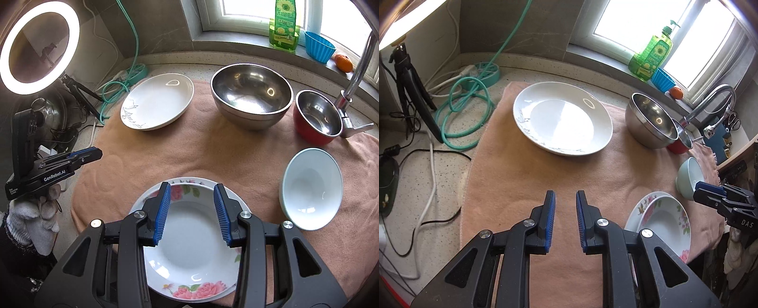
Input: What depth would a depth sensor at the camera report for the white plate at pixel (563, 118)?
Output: 10.6 inches.
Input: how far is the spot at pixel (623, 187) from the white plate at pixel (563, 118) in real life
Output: 6.6 inches.
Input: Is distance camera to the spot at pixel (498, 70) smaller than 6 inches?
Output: No.
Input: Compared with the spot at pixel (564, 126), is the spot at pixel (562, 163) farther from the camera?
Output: No.
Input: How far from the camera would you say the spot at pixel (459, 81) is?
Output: 7.4 inches.
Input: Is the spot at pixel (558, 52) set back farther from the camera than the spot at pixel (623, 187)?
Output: Yes.
